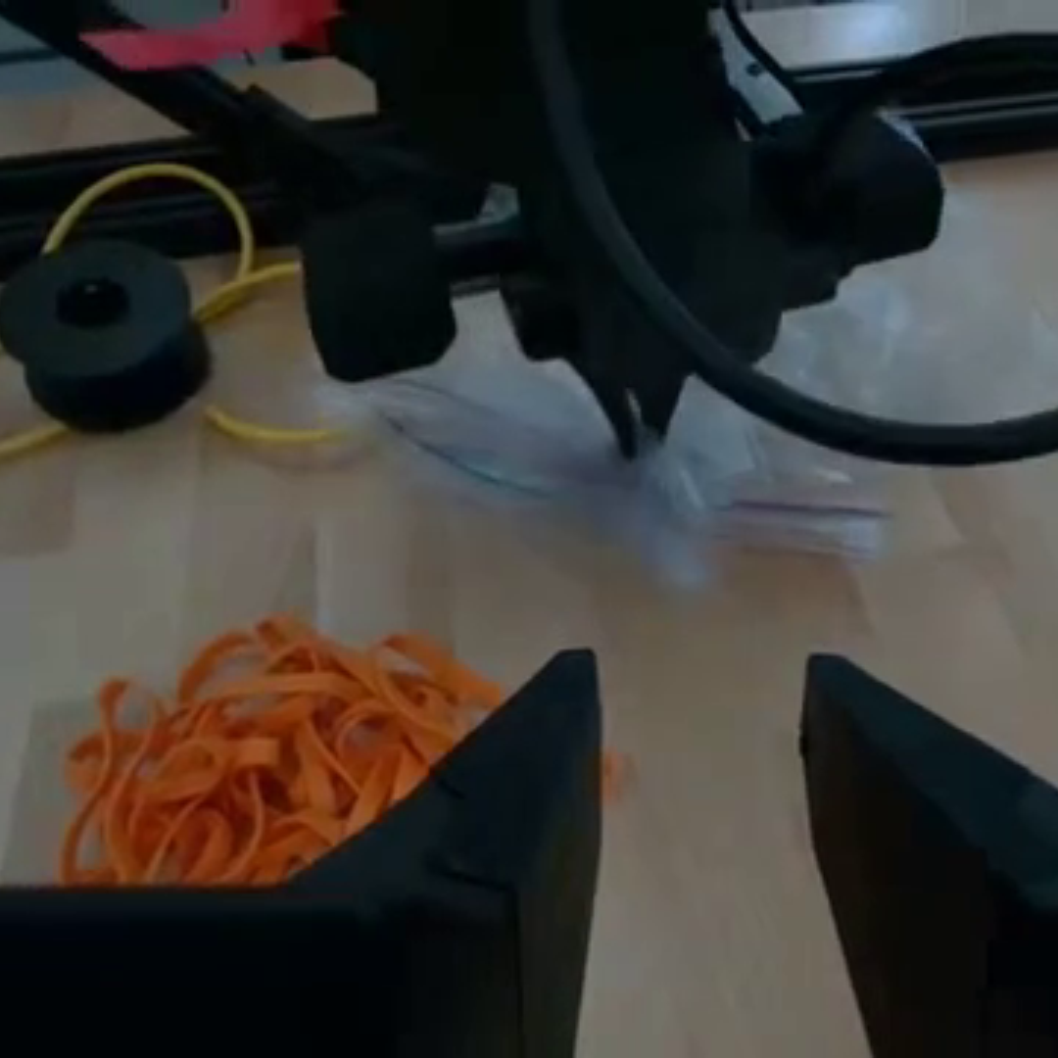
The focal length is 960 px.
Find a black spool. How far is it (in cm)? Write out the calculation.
Pixel: (95, 324)
Opposite edges: (66, 247), (137, 424)
Apparent size = √((137 - 66)² + (424 - 247)²) = 191 px
Actual size ≈ 7.3 cm
Depth = focal length × actual size / apparent size = 960 × 7.3 / 191 = 36.7 cm
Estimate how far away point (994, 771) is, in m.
0.07
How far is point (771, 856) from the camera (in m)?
0.26
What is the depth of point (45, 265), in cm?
35.4
